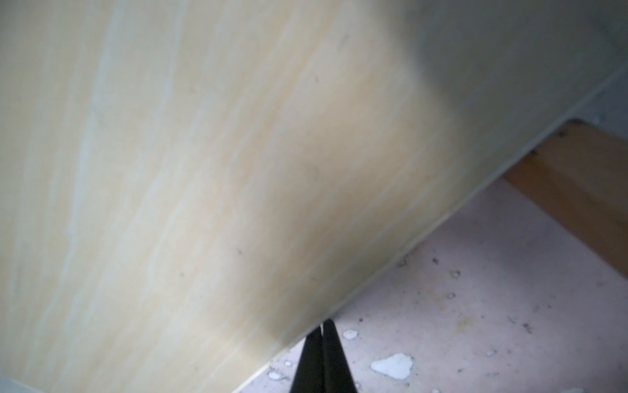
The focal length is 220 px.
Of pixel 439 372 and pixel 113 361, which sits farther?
pixel 439 372

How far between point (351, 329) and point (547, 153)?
0.094 metres

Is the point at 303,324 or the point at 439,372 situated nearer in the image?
the point at 303,324

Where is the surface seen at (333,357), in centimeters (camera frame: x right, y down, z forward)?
(0.5, 4.7, 7.2)

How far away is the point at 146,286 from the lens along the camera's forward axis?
0.077 m

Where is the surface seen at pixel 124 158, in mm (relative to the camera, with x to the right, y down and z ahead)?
(-53, -12, 61)

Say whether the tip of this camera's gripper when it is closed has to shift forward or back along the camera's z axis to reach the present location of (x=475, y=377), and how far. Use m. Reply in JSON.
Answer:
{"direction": "forward", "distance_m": 0.019}

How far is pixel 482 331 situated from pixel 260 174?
12.0 centimetres

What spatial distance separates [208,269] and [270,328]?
31 mm

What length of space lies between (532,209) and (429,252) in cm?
3.8

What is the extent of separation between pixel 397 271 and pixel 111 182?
10.2cm

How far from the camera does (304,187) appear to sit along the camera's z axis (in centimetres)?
6.4

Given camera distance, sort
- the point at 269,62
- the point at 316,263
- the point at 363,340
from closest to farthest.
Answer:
the point at 269,62, the point at 316,263, the point at 363,340

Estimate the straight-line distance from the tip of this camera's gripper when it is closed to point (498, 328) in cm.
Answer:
8.5

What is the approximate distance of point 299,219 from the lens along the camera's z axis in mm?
68

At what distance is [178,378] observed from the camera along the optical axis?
95 millimetres

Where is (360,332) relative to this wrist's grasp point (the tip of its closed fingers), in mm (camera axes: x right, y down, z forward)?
(20, 6, 8)

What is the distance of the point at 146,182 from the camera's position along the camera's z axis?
0.208 ft

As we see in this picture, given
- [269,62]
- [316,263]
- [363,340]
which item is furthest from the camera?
[363,340]

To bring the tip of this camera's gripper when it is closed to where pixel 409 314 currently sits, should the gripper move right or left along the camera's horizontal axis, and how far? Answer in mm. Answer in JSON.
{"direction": "right", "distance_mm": 41}

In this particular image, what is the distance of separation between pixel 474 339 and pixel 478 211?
0.064m

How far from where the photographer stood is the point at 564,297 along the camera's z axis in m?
0.096

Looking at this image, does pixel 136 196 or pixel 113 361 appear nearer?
pixel 136 196

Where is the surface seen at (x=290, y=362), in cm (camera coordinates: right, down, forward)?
(-1.3, 7.6, 11.2)

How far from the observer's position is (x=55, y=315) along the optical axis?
0.273ft

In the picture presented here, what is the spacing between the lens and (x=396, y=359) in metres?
0.110

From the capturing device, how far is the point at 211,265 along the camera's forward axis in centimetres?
7.4
